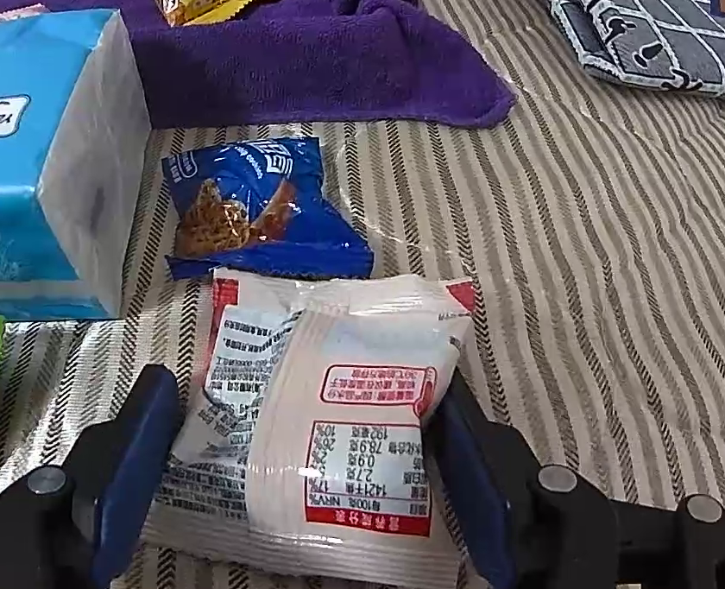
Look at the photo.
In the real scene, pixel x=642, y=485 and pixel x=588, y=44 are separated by 0.21 m, point to point.
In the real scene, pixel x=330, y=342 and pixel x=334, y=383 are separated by 0.01 m, point to point.
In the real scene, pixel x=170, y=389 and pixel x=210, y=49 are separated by 0.12 m, point to point.
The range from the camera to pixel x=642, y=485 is 0.12 m.
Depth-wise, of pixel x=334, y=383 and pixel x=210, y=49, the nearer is pixel x=334, y=383.
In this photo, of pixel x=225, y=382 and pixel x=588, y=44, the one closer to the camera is pixel x=225, y=382.
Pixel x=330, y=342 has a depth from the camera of 0.11 m.
